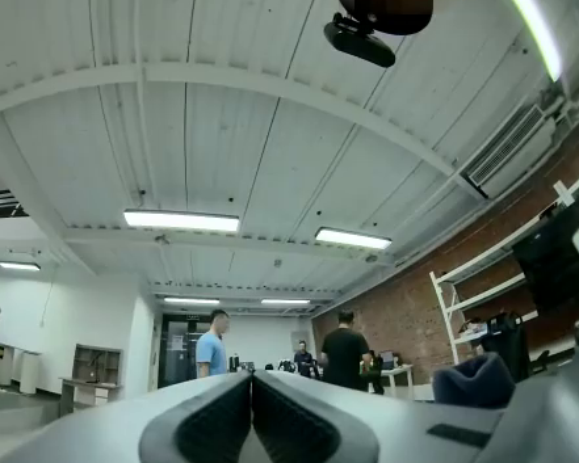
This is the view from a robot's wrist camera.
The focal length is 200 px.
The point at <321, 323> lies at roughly 226.4 in from the camera.
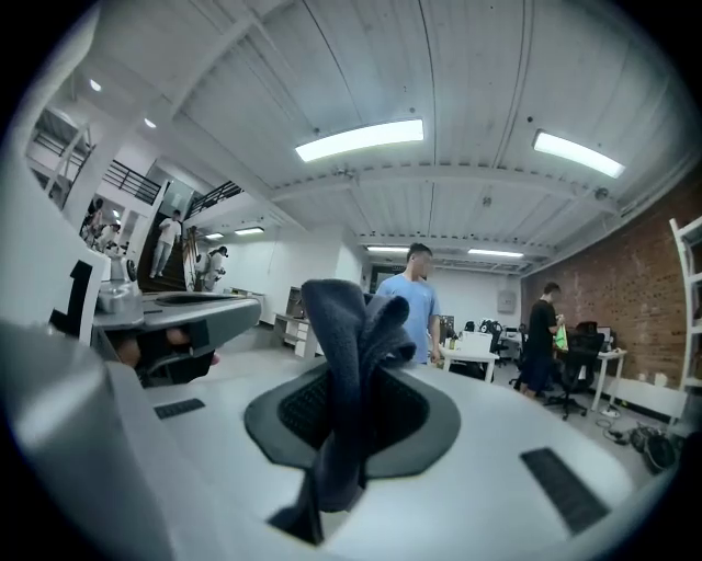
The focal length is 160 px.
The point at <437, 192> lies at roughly 84.9 in from the camera.
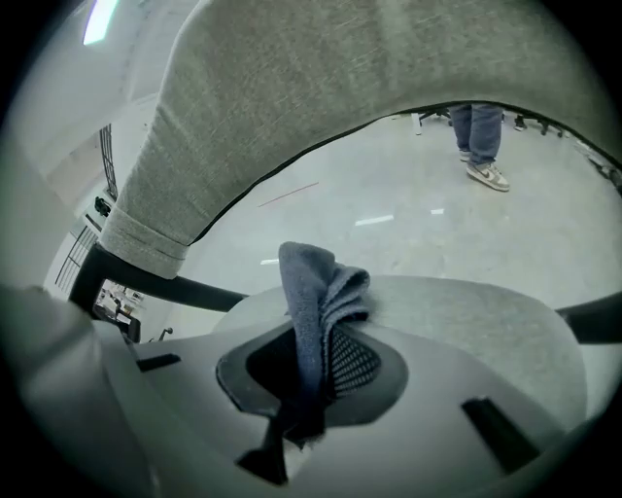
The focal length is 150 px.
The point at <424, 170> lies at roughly 31.1 in from the camera.
